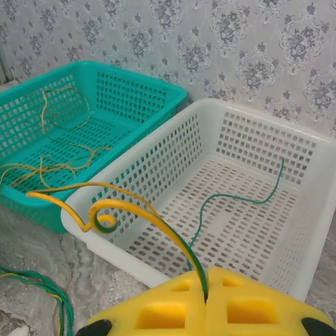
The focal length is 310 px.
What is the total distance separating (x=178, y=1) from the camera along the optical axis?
0.50 metres

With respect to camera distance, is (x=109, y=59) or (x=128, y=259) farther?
(x=109, y=59)

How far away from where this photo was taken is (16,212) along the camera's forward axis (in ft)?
1.57

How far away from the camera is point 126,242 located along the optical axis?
0.43 metres

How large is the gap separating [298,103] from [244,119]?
0.09 m

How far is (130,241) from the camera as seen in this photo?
0.43 meters

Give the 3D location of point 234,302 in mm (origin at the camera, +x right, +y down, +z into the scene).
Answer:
(15, 31, 70)

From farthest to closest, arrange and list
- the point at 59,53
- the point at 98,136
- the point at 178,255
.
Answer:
the point at 59,53 > the point at 98,136 > the point at 178,255

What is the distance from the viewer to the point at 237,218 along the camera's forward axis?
0.46 metres

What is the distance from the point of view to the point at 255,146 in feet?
1.73

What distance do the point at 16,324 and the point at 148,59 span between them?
465 millimetres

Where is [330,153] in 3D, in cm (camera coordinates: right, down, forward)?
(25.1, -2.3, 44.8)

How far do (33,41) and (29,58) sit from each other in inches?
2.25

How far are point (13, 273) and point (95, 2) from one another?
48.0cm

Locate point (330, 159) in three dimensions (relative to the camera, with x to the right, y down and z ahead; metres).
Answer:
(0.249, -0.013, 0.447)

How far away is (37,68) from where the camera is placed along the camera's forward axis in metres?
0.78

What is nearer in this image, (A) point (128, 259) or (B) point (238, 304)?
(B) point (238, 304)

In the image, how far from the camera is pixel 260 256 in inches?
16.05

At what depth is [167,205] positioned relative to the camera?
48.1 cm

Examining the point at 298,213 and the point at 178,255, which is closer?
the point at 178,255

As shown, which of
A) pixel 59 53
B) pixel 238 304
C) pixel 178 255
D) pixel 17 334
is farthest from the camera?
pixel 59 53

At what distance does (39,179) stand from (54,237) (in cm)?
12.5

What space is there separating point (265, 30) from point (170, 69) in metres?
0.19
